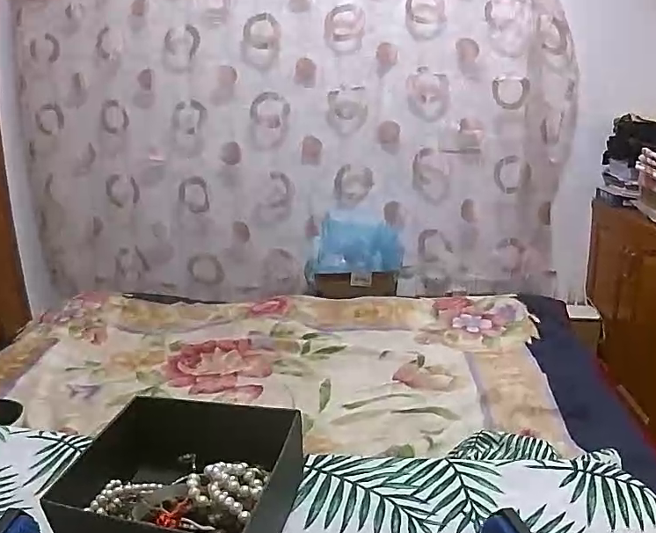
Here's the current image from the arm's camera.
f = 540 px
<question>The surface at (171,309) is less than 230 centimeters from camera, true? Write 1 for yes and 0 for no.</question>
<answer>1</answer>
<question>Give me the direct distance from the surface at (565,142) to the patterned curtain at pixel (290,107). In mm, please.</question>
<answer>1103 millimeters</answer>
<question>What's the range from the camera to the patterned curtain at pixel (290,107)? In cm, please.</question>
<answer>207.9 centimeters</answer>
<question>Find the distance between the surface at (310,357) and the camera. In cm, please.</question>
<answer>122.4 centimeters</answer>
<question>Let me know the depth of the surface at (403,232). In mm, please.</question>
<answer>2170 millimeters</answer>
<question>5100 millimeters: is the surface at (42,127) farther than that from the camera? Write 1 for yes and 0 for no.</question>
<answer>0</answer>
